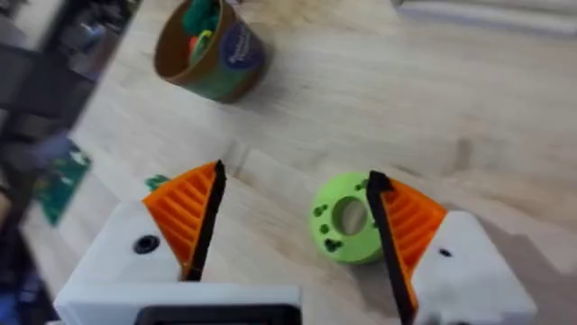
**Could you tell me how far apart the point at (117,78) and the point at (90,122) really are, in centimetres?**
about 12.0 centimeters

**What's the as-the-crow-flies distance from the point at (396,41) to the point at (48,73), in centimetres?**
about 173.1 centimeters

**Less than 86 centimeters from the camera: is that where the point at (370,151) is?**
yes

